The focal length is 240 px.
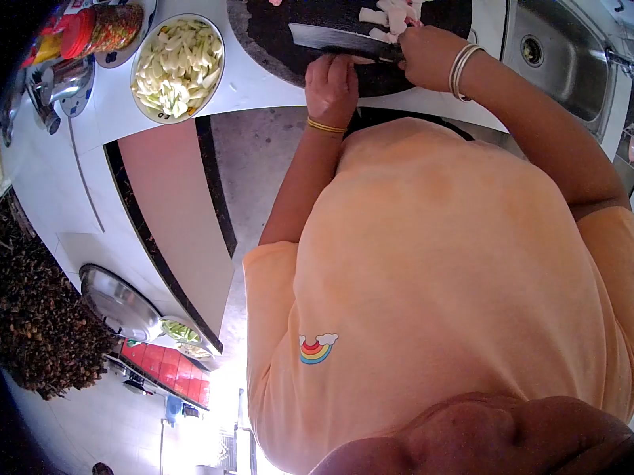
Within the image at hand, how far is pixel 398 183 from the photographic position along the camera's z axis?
0.183 m

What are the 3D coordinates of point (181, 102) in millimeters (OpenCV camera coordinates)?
(-235, -220, 315)

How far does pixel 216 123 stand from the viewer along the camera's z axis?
1.092 meters

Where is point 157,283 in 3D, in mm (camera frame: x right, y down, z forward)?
(-559, 154, 702)

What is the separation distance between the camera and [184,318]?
82.4cm

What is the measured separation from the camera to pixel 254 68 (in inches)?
13.11

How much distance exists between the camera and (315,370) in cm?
16.2

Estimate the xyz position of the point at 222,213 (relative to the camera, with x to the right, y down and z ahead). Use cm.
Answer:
(-58.6, -14.8, 142.1)

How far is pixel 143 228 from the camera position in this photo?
59.7 cm

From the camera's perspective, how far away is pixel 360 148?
1.034ft

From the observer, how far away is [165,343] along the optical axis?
37.33 inches

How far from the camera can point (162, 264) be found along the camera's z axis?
0.712 metres
